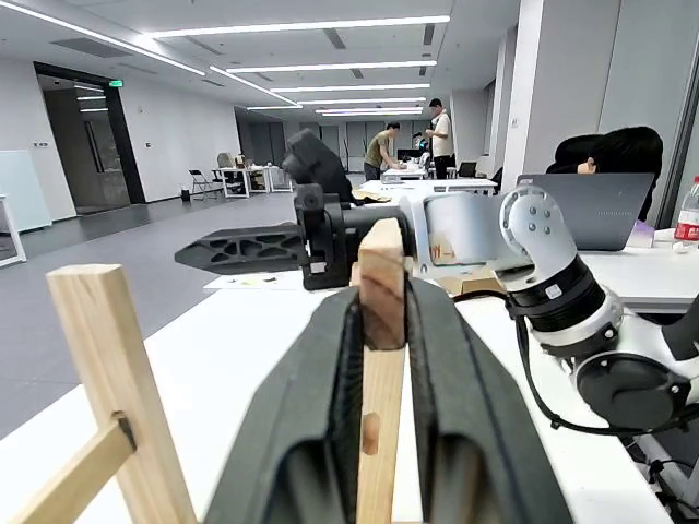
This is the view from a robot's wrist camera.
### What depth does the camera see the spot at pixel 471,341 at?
The spot at pixel 471,341 sits about 6.9 cm away.

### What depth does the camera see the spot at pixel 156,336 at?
The spot at pixel 156,336 sits about 57.7 cm away.

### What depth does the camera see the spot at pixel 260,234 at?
The spot at pixel 260,234 sits about 19.2 cm away.

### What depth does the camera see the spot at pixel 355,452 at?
The spot at pixel 355,452 sits about 6.9 cm away.

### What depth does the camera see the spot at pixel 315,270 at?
The spot at pixel 315,270 sits about 19.7 cm away.

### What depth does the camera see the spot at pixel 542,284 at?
The spot at pixel 542,284 sits about 23.5 cm away.

